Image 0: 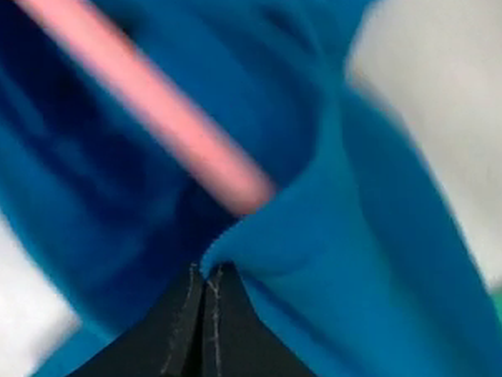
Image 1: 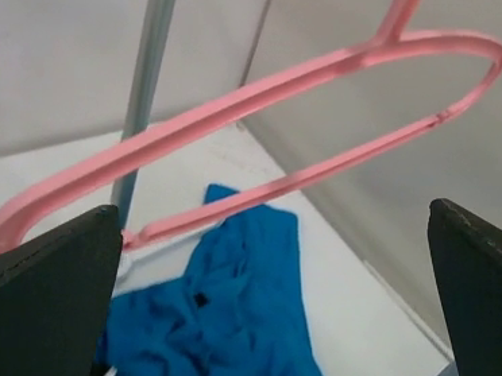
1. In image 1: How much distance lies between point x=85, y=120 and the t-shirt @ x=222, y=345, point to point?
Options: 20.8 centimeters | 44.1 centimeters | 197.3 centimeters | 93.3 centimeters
44.1 centimeters
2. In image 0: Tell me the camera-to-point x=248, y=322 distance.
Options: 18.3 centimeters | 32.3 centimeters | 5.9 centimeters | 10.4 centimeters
10.4 centimeters
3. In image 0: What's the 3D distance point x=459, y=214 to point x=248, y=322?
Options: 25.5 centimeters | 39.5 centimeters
25.5 centimeters
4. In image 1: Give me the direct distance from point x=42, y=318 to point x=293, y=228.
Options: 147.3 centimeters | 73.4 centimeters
73.4 centimeters
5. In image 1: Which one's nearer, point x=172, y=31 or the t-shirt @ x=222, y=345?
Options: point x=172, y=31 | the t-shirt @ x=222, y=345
the t-shirt @ x=222, y=345
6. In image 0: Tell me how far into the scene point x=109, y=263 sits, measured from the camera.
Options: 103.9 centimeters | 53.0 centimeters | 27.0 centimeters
27.0 centimeters
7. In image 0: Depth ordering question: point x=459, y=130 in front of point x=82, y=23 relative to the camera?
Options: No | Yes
No
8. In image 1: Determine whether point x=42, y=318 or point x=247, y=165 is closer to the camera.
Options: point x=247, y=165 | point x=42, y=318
point x=42, y=318
